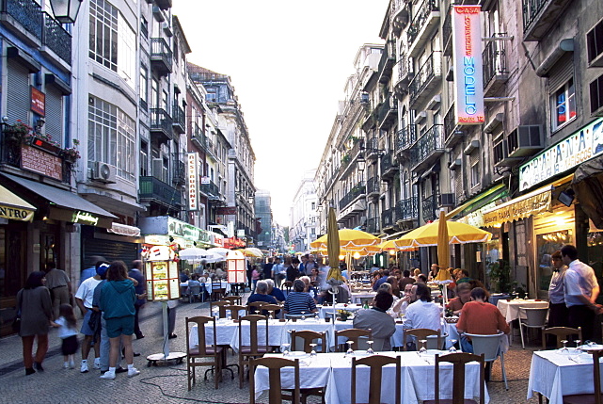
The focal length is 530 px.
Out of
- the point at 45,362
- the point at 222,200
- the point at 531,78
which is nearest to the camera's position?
the point at 45,362

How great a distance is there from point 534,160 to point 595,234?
2.67 metres

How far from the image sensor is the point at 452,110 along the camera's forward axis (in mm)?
21346

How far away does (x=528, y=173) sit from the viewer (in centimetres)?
1246

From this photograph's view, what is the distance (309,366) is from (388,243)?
1175cm

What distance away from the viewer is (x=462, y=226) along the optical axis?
1231cm

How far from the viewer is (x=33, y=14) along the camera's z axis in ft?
48.0

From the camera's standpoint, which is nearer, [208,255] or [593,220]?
[593,220]

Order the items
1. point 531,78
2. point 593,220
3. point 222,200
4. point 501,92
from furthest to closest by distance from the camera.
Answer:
point 222,200, point 501,92, point 531,78, point 593,220

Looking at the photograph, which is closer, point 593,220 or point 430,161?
point 593,220

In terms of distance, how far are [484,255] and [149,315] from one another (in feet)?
39.4

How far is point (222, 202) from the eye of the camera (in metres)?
48.7

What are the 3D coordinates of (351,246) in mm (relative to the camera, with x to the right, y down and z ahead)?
(1541, 1370, 16214)

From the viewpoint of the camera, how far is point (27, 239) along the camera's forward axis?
1424cm

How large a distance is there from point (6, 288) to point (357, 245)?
371 inches

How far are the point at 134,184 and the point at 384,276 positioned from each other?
12058 millimetres

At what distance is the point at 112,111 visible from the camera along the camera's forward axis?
1963 centimetres

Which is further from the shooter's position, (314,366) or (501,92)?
(501,92)

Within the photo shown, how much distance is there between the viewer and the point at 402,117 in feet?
107

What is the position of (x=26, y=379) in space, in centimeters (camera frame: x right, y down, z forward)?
(-442, 286, 860)

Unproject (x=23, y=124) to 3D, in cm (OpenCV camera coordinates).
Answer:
(-672, -183, 1343)

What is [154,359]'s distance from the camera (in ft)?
31.6

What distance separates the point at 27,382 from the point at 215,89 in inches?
2002
